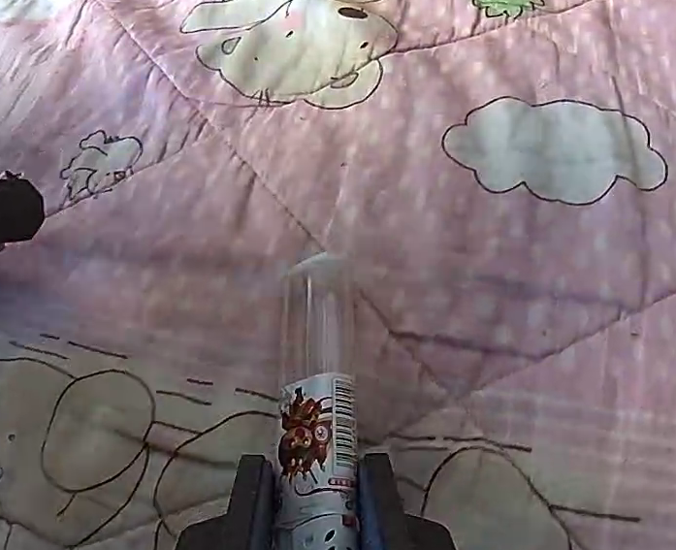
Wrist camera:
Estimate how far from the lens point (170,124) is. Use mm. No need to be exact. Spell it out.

two hundred six millimetres

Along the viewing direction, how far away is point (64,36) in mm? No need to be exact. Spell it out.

two hundred seventy-two millimetres

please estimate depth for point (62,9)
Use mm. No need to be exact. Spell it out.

two hundred ninety-six millimetres

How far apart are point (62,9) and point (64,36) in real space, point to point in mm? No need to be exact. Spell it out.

forty-one millimetres

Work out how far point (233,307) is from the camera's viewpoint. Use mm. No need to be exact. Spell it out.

one hundred fifty-five millimetres

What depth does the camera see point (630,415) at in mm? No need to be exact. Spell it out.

one hundred eighteen millimetres

